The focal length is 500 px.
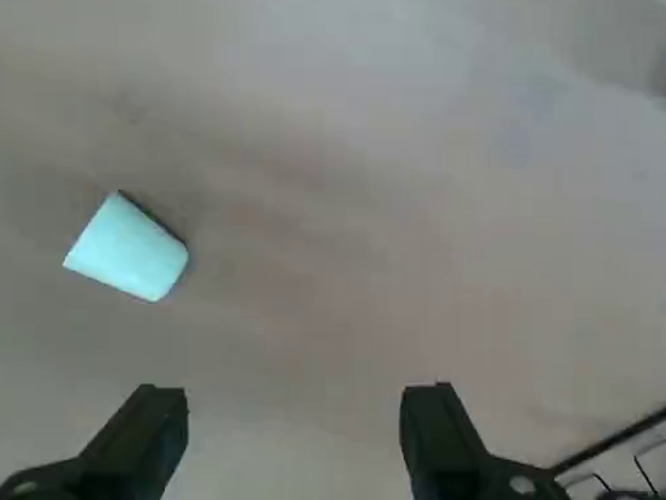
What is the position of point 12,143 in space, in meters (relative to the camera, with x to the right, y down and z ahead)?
(-0.284, -0.094, 0.437)

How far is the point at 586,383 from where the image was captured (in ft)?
1.818

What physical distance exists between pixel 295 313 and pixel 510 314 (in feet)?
0.726

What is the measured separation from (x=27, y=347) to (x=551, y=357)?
1.795 feet

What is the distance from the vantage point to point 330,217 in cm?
47.4

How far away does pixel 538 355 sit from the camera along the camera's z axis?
0.538 meters

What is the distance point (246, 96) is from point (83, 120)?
144 mm

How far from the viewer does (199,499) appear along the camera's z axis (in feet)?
1.945

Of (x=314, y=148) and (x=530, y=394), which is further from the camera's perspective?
(x=530, y=394)

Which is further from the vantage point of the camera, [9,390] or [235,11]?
[9,390]

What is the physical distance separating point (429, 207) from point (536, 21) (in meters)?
0.182

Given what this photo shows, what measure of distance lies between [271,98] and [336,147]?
0.071 m

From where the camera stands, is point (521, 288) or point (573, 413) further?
point (573, 413)

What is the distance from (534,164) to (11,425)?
60.7 centimetres

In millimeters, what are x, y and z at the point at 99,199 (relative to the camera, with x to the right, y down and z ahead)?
(-215, -47, 459)

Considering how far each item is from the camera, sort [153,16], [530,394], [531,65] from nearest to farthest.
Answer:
[153,16]
[531,65]
[530,394]

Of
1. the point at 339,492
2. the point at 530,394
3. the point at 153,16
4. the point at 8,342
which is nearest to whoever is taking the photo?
the point at 153,16

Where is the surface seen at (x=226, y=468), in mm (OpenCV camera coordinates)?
(-122, 249, 577)

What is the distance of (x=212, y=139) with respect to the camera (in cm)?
44.3

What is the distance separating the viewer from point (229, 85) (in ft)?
1.401

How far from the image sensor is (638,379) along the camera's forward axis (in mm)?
555

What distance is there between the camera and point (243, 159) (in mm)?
450

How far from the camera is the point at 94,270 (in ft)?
1.348
